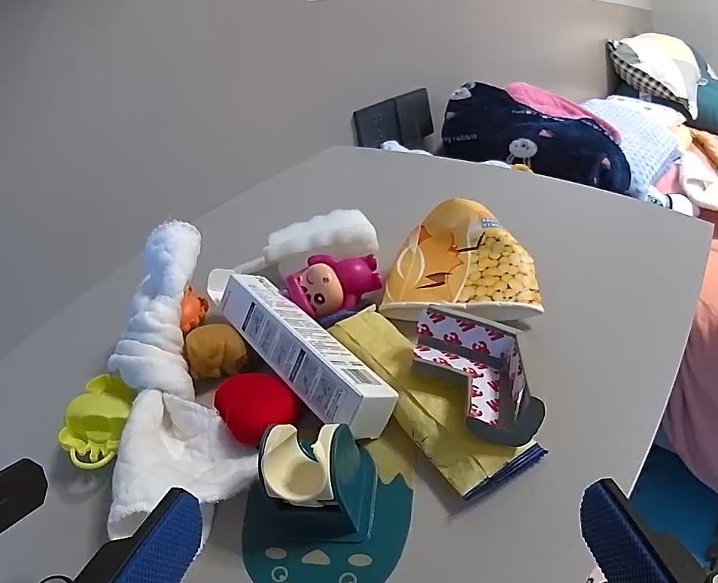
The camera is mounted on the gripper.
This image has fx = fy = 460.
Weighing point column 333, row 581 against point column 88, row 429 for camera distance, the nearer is point column 333, row 581.
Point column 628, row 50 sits 55.0 inches from the camera.
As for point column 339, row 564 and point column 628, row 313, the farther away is point column 628, row 313.
